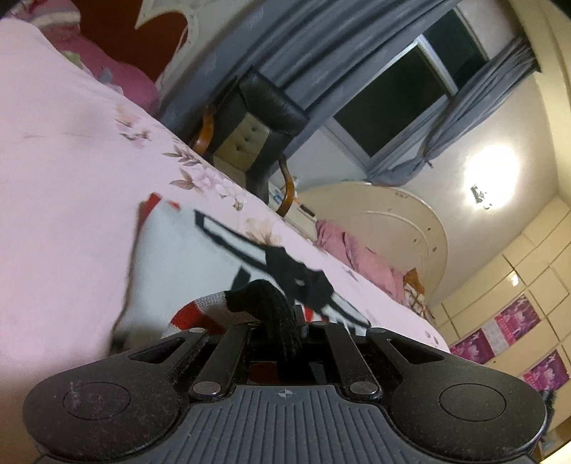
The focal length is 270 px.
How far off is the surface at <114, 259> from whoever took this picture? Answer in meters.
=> ~0.19 meters.
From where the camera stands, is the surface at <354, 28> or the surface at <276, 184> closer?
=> The surface at <354, 28>.
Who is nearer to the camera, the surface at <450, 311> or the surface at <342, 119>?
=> The surface at <342, 119>.
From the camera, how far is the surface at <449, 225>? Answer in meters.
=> ~2.10 meters.
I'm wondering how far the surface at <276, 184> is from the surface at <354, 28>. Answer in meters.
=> ~1.15 meters.
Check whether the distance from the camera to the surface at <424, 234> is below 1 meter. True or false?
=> False.
